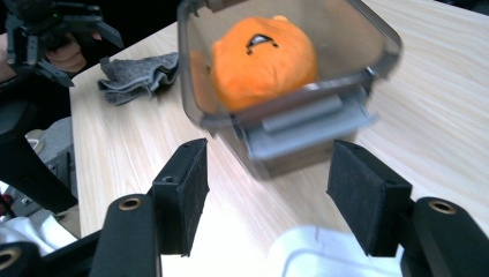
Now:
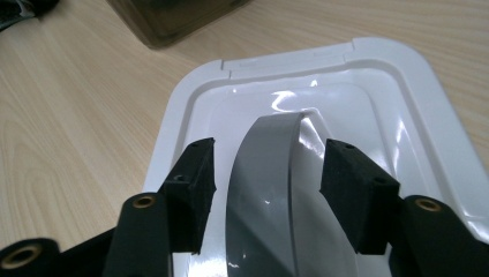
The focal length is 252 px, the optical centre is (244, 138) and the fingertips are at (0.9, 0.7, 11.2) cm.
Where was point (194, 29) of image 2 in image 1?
[291, 169]
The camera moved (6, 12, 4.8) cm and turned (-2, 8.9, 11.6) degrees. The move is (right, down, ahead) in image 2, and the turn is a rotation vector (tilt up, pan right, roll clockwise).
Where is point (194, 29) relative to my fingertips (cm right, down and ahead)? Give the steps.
Match in image 1: (291, 169)
Lens distortion: small
With the camera's turn undone = (291, 169) rotated by (2, -8.9, -11.6) degrees = (256, 154)
Parallax in y = 154 - 29 = 125 px
Pixels from centre = 154 - 138 = 16 px
Depth = (focal length * move down - pixels from centre * move ahead) / parallax = (252 * 12 - 16 * 4.8) / 125 = (3024 - 76.8) / 125 = 2947.2 / 125 = 23.6 cm
Right of the camera = (x - centre x) * depth / focal length = (194 - 244) * 23.6 / 252 = -4.7 cm
Down from the camera = (y - centre y) * depth / focal length = (29 - 138) * 23.6 / 252 = -10.2 cm
Offset = (right, down, depth) - fingertips = (-4.7, -10.2, 23.6) - (0.9, 0.7, 11.2) = (-5.6, -10.9, 12.4) cm
Is that point where the fingertips would close? no
